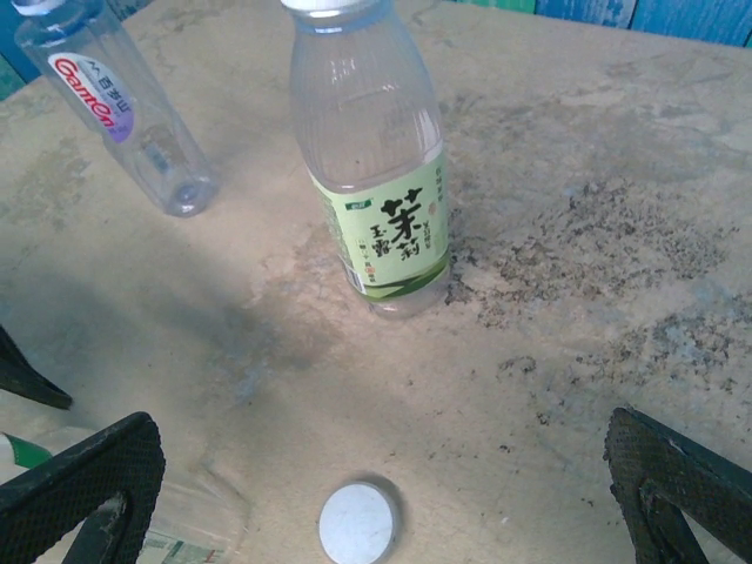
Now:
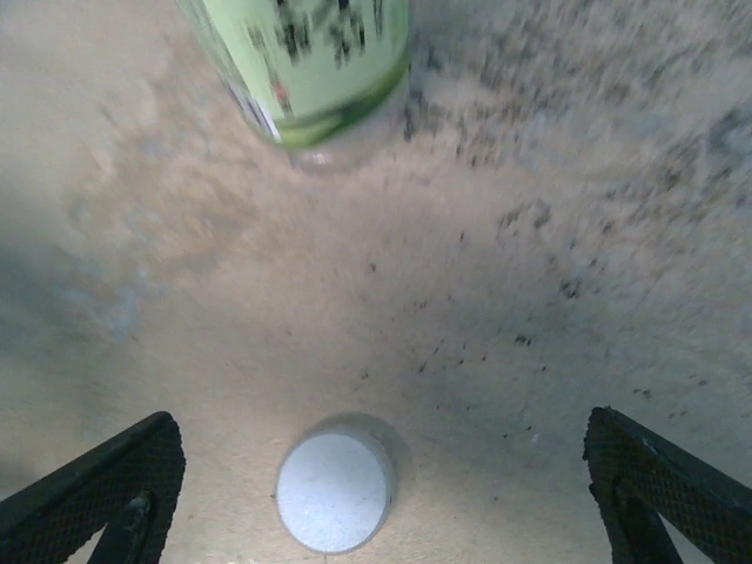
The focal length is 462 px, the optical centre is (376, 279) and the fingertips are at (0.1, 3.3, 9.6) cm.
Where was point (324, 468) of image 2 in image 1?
[353, 506]
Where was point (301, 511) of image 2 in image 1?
[332, 534]
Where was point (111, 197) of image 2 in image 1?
[255, 314]
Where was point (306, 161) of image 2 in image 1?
[379, 309]
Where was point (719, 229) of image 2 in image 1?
[657, 393]
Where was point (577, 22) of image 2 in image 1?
[569, 245]
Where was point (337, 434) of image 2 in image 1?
[366, 485]
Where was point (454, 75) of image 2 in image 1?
[484, 268]
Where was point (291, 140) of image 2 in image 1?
[372, 294]
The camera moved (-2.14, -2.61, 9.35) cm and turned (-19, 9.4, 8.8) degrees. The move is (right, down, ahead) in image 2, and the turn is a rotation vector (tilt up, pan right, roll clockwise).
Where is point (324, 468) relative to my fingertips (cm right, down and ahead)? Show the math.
Match in image 1: (353, 506)
Lens distortion: small
Without the rotation = (353, 506) rotated by (19, -9.4, -8.8) degrees = (303, 346)
Disparity in y = 346 - 468 = -122 px
Pixels from centre = 346 - 279 = 67 px
Depth = (focal length * move down - pixels from centre * move ahead) / disparity = (462 * (-2.61) - 67 * 9.35) / (-122) = (-1205.82 - 626.45) / (-122) = -1832.27 / (-122) = 15.0 cm
Right of the camera = (x - centre x) * depth / focal length = (324 - 376) * 15.0 / 462 = -1.7 cm
Down from the camera = (y - centre y) * depth / focal length = (468 - 279) * 15.0 / 462 = 6.1 cm
From the fingertips = (right, down, depth) - fingertips = (-1.7, 6.1, 15.0) - (0.1, 3.3, 9.6) = (-1.8, 2.8, 5.4) cm
Is that point where the fingertips would close? no
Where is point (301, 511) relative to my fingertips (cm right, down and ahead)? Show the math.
Match in image 1: (332, 534)
Lens distortion: small
Without the rotation = (332, 534) rotated by (19, -9.4, -8.8) degrees = (288, 372)
Disparity in y = 372 - 511 = -139 px
Pixels from centre = 372 - 279 = 93 px
Depth = (focal length * move down - pixels from centre * move ahead) / disparity = (462 * (-2.61) - 93 * 9.35) / (-139) = (-1205.82 - 869.55) / (-139) = -2075.37 / (-139) = 14.9 cm
Right of the camera = (x - centre x) * depth / focal length = (301 - 376) * 14.9 / 462 = -2.4 cm
Down from the camera = (y - centre y) * depth / focal length = (511 - 279) * 14.9 / 462 = 7.5 cm
From the fingertips = (right, down, depth) - fingertips = (-2.4, 7.5, 14.9) - (0.1, 3.3, 9.6) = (-2.5, 4.2, 5.3) cm
Is that point where the fingertips would close? no
